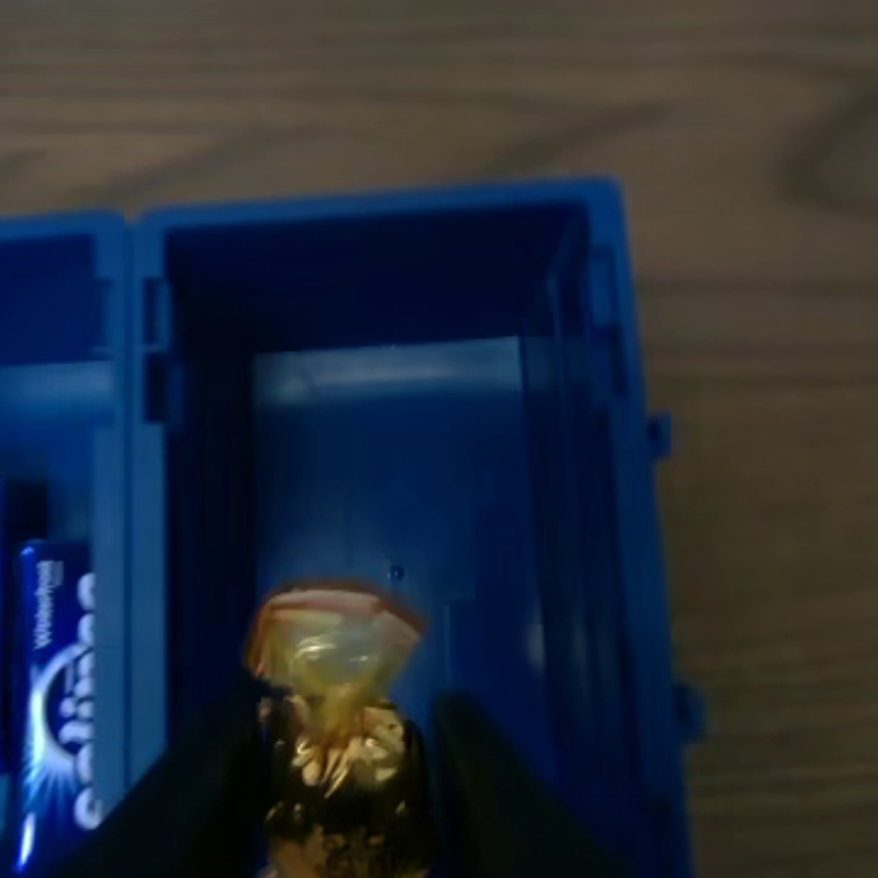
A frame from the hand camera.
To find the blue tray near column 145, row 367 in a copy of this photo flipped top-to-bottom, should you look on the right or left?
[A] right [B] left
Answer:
[B] left
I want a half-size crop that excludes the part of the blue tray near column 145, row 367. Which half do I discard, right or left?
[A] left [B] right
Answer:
[A] left
